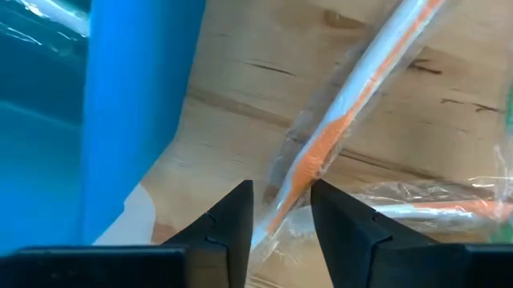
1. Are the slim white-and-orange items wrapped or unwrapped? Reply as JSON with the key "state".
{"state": "wrapped"}
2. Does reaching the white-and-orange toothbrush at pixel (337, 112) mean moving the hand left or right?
Right.
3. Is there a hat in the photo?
No, there is no hat.
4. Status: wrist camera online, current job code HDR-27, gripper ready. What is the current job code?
The current job code is HDR-27.
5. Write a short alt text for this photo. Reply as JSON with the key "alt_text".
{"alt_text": "A black gripper over a wooden surface with slim plastic-wrapped items and a blue object at the left"}
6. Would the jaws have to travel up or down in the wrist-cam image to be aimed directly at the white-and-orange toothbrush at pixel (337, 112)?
Up.
